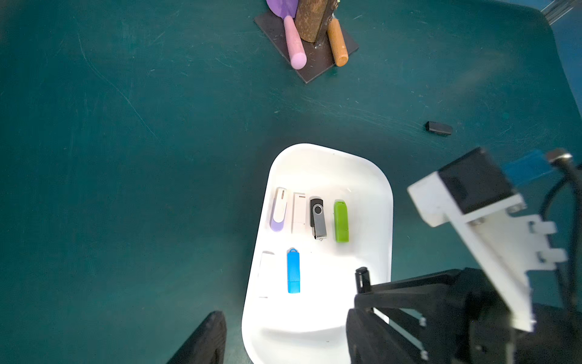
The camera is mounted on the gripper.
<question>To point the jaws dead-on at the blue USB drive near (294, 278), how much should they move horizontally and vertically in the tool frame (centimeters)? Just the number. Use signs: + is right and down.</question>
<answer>[+0.8, +13.7]</answer>
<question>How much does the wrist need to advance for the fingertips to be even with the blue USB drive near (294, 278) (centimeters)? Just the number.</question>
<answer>13.4</answer>
